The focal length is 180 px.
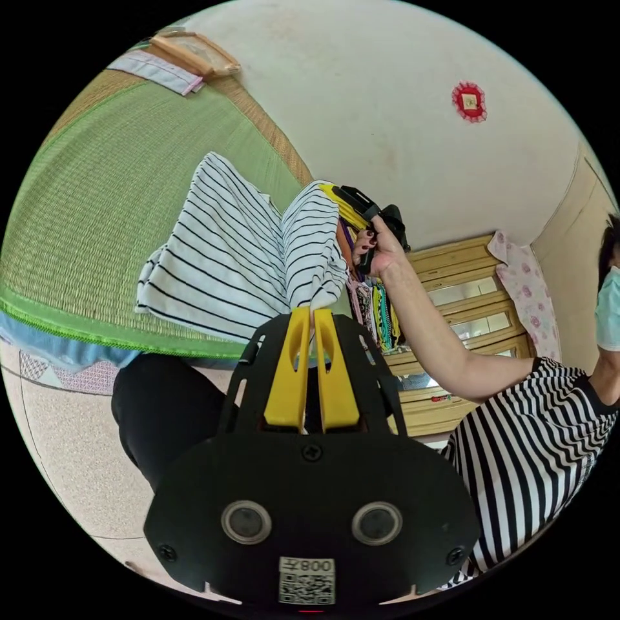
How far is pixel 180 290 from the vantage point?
0.879ft

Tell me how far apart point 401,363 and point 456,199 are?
2256mm

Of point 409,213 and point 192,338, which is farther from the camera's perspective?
point 409,213

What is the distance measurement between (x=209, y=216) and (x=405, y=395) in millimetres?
2812

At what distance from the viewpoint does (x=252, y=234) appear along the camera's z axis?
47.5 centimetres

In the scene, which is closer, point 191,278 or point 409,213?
point 191,278

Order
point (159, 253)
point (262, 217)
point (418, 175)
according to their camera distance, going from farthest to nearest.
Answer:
1. point (418, 175)
2. point (262, 217)
3. point (159, 253)

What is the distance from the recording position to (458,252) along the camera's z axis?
2180 millimetres

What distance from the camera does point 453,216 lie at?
1765mm

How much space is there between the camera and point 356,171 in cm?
136.3

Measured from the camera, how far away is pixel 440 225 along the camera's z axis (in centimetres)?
196.8

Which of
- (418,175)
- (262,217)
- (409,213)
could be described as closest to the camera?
(262,217)

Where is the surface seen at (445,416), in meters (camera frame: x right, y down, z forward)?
(1.873, 1.424, 1.923)

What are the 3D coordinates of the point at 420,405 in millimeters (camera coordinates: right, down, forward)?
(1515, 1275, 2115)

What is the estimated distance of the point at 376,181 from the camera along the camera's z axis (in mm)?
1460

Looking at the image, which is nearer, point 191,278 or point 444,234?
point 191,278

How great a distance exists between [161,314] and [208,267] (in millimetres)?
136

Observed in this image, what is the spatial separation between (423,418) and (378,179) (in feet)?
9.850

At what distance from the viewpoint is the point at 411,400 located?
2195mm

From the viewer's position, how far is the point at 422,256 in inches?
96.09

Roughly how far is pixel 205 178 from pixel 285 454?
0.577 m

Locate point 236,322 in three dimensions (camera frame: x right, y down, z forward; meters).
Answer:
(-0.154, 0.016, 0.349)

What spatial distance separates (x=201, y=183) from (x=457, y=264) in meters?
3.086
